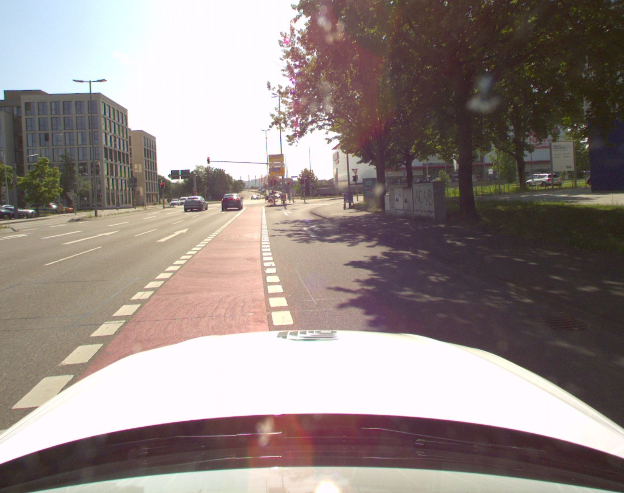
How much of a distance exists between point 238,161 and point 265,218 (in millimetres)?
24609

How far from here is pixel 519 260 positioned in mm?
7239

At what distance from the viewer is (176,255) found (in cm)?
941

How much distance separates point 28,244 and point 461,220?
1518 centimetres

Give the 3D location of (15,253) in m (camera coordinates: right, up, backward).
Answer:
(-8.31, -0.18, -10.13)

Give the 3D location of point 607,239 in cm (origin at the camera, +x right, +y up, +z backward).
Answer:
(615, 17, -791)

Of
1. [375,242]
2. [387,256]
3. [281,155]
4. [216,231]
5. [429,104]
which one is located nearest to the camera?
[387,256]

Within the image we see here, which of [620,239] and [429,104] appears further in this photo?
[429,104]

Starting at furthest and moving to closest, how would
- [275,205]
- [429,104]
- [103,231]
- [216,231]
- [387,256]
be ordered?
[275,205]
[103,231]
[216,231]
[429,104]
[387,256]

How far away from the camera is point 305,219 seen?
21.3m

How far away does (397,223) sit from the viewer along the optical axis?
50.1 ft

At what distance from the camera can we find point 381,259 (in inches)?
327

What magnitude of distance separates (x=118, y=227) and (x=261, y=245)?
1192 cm

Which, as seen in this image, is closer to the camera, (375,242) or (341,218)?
(375,242)

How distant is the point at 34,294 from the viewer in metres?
5.84

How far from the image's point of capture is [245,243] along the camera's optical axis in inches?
452

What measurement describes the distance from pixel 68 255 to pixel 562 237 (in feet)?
41.3

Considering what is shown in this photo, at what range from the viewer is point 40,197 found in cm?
3981

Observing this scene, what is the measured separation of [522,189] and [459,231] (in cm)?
2590

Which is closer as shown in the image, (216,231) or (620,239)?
(620,239)

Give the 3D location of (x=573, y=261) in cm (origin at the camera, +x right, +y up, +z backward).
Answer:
(472, -23, -692)

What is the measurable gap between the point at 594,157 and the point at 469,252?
72.8ft

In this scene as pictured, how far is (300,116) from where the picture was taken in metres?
26.9
